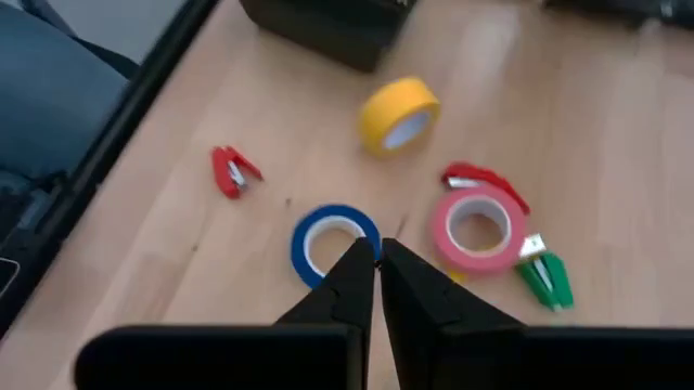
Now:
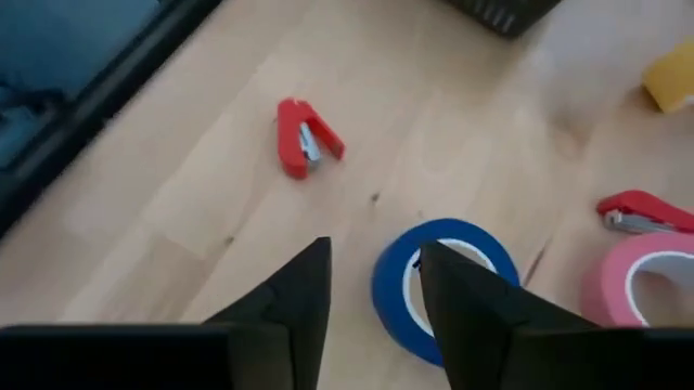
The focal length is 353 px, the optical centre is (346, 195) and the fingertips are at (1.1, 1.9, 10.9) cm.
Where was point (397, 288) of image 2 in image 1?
[303, 253]
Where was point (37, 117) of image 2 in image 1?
[49, 193]
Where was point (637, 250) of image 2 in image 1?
[452, 201]
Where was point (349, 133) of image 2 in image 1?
[266, 161]
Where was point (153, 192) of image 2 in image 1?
[138, 227]
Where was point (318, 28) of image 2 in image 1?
[234, 92]
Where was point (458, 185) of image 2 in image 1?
[343, 182]
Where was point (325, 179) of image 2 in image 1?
[254, 195]
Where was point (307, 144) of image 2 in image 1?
[235, 175]
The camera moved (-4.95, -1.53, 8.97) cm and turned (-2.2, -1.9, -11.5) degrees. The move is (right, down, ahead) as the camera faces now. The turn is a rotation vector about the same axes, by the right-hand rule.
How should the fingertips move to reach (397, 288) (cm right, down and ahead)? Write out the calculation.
In image 1: (303, 253)
Lens distortion: small
Corrected for the turn = (303, 253) rotated by (2.2, 1.9, 11.5) degrees = (306, 231)
Shift in x = 306 - 397 = -91 px
Pixels from centre = 306 - 346 = -40 px
Depth = (focal length · move right - pixels from centre · move ahead) / shift = (353 · (-4.95) - (-40) · 8.97) / (-91) = (-1747.35 - (-358.8)) / (-91) = -1388.55 / (-91) = 15.3 cm
Right of the camera = (x - centre x) · depth / focal length = (397 - 346) · 15.3 / 353 = 2.2 cm
Down from the camera = (y - centre y) · depth / focal length = (288 - 195) · 15.3 / 353 = 4.0 cm
From the fingertips = (right, down, depth) - fingertips = (2.2, 4.0, 15.3) - (1.1, 1.9, 10.9) = (1.1, 2.1, 4.4) cm
Between the fingers? no
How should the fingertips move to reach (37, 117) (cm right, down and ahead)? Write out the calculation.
In image 1: (49, 193)
Lens distortion: small
Corrected for the turn = (49, 193) rotated by (2.2, 1.9, 11.5) degrees = (75, 123)
Shift in x = 75 - 37 = 38 px
Pixels from centre = 75 - 346 = -271 px
Depth = (focal length · move right - pixels from centre · move ahead) / shift = (353 · (-4.95) - (-271) · 8.97) / 38 = (-1747.35 - (-2430.87)) / 38 = 683.52 / 38 = 18.0 cm
Right of the camera ≈ -16.0 cm
Down from the camera ≈ -4.0 cm
From the fingertips = (right, down, depth) - fingertips = (-16.0, -4.0, 18.0) - (1.1, 1.9, 10.9) = (-17.1, -5.9, 7.1) cm
Between the fingers? no
